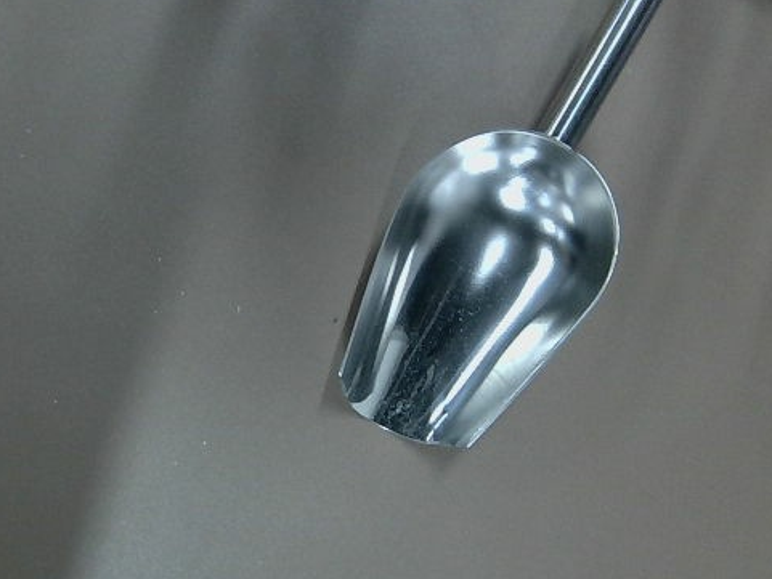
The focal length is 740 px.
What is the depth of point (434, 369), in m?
0.336
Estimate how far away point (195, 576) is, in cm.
34.3
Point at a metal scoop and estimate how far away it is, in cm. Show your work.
Position in the image: (495, 259)
Endpoints: (468, 140), (613, 259)
Span in the image = √((613 − 468)² + (259 − 140)²) = 188 px
True span ≈ 8.1 cm
Depth = focal length × true span / span in the image = 740 × 8.1 / 188 = 31.9 cm
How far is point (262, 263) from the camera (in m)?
0.348
